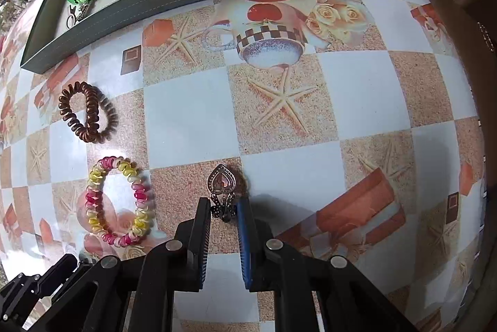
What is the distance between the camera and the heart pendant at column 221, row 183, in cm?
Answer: Roughly 13.4 cm from the viewpoint.
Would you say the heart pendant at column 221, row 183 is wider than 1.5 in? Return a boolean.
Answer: False
